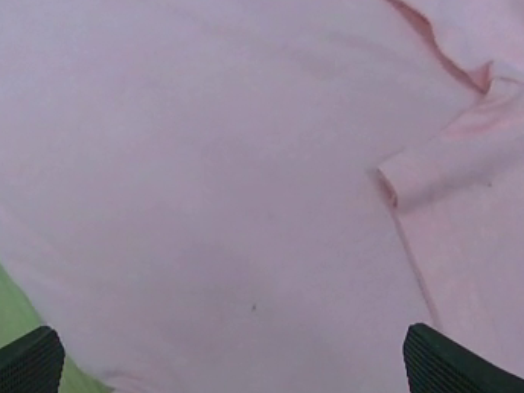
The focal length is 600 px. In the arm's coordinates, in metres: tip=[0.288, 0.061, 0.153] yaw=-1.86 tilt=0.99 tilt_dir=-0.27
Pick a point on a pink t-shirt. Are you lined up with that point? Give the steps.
Pink t-shirt: pixel (178, 104)
Spot straight below the gripper: (249, 335)
Offset right in the image ≈ -0.035 m
Offset up in the image ≈ 0.115 m
Image right, in the arm's axes = (cos(yaw), sin(yaw)) = (cos(-1.86), sin(-1.86)) = (-0.285, -0.958)
Image up, in the arm's axes = (-sin(yaw), cos(yaw)) = (0.958, -0.285)
Move = offset right · image right + offset up · image up = -0.035 · (-0.285, -0.958) + 0.115 · (0.958, -0.285) = (0.120, 0.001) m
New position = tip + move = (0.288, 0.061) + (0.120, 0.001) = (0.408, 0.062) m
Distance to move = √(0.120² + 0.001²) = 0.120 m
Lined up (within 0.02 m)? 0.120 ≥ 0.02, so no
